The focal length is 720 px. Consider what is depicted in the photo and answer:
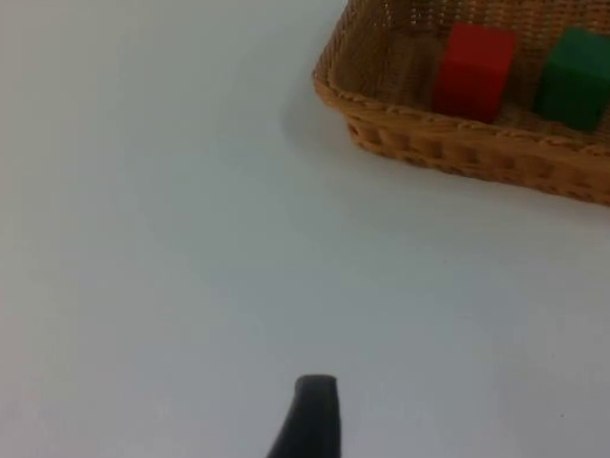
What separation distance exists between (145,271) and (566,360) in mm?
272

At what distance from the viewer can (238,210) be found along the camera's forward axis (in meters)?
0.517

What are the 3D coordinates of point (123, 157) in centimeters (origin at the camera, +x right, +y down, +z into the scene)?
(-14.0, -5.5, 55.4)

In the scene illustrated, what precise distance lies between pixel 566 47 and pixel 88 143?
0.367 meters

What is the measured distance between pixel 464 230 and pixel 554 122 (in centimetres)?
12.4

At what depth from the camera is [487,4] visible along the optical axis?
59.4 cm

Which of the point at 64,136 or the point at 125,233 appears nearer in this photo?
the point at 125,233

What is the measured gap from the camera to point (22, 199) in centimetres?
52.7

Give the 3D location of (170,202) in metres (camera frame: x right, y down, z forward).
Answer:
(-0.099, -0.020, 0.524)

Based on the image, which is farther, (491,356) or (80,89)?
(80,89)

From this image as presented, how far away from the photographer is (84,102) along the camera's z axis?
59.6 centimetres

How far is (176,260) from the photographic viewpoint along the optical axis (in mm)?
489

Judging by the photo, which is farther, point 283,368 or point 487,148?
point 487,148

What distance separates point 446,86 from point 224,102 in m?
0.181

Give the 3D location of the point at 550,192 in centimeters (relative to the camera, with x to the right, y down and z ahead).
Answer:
(17.4, -2.6, 51.7)

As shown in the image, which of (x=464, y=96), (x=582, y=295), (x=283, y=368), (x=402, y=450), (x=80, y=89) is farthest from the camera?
(x=80, y=89)

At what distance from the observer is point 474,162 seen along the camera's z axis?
51.0 cm

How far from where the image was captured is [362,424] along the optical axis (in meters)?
0.412

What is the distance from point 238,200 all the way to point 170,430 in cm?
17.8

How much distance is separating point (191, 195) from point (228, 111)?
0.094m

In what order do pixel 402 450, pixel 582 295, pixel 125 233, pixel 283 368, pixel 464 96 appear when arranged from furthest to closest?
pixel 464 96 > pixel 125 233 > pixel 582 295 > pixel 283 368 > pixel 402 450

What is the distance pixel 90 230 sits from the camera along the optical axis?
0.508 metres

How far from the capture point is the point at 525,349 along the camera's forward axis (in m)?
0.442
